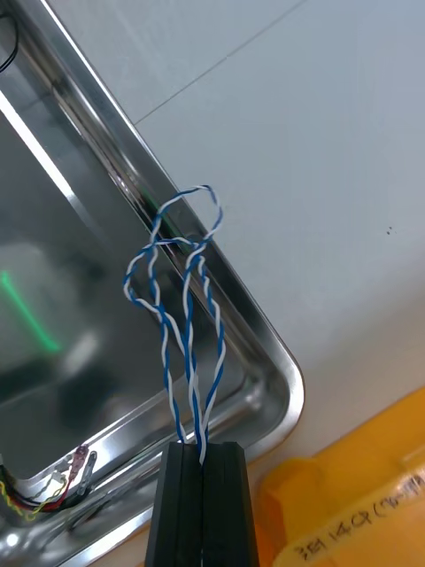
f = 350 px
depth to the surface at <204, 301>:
21.5 centimetres
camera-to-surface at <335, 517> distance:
16.7 centimetres
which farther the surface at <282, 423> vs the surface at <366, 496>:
The surface at <282, 423>
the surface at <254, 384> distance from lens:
22.3 centimetres
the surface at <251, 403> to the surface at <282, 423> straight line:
2.7 centimetres
